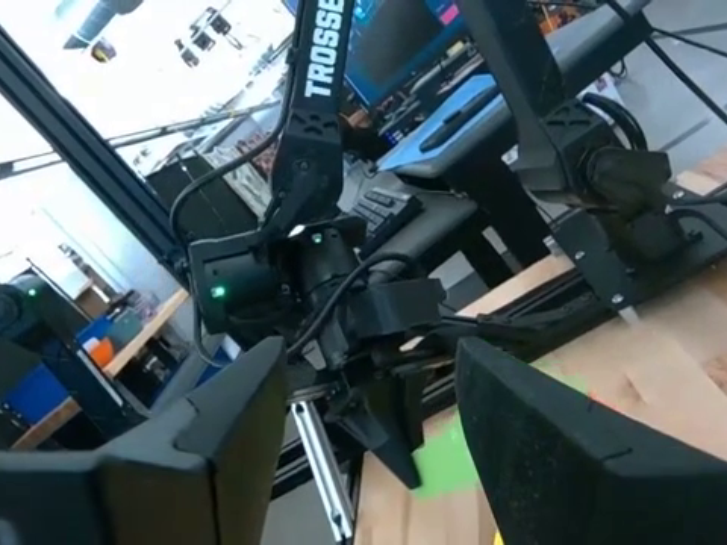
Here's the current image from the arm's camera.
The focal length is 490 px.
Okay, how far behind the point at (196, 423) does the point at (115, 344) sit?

Roughly 2.318 meters

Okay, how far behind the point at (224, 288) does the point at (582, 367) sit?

Roughly 0.078 meters

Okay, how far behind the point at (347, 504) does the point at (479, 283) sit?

Roughly 0.391 meters

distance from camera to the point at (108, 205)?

Roughly 0.456 meters

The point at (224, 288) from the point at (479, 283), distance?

Roughly 0.591 meters

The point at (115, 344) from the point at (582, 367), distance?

Roughly 2.437 meters

